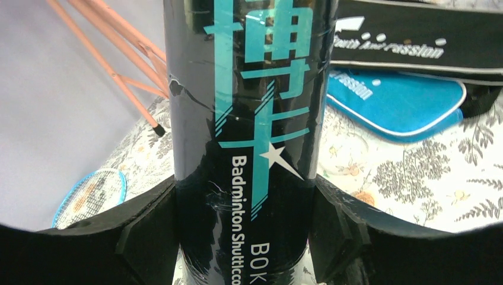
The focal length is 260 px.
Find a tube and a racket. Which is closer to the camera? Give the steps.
Tube: pixel (248, 47), depth ≈ 7.4 cm
Racket: pixel (96, 194), depth ≈ 56.9 cm
Comparison: 7.4 < 56.9
Answer: tube
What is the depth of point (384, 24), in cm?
37.9
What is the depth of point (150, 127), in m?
0.616
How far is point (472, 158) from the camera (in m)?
0.256
